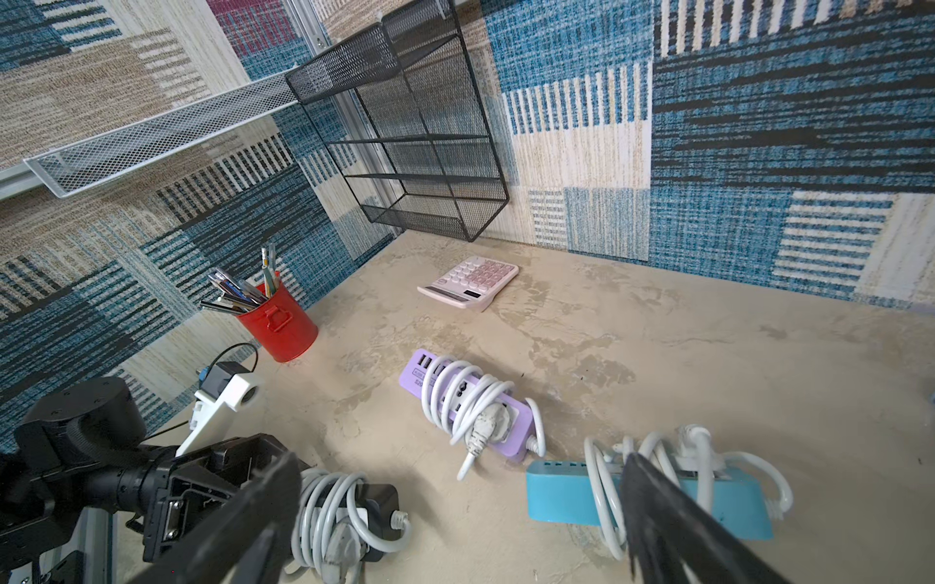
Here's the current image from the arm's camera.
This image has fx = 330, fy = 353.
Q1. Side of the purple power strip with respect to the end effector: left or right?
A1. right

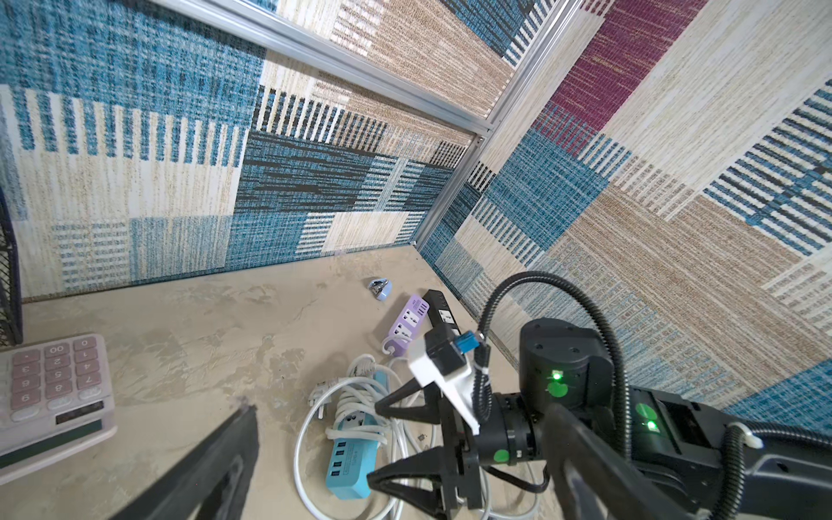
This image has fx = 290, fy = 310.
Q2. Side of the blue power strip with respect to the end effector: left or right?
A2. left

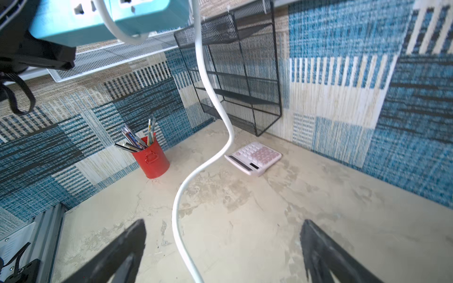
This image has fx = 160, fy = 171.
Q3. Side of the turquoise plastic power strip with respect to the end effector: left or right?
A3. left

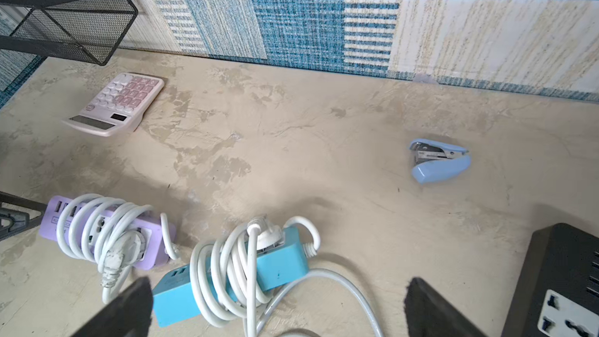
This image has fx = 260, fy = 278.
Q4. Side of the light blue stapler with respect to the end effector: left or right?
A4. right

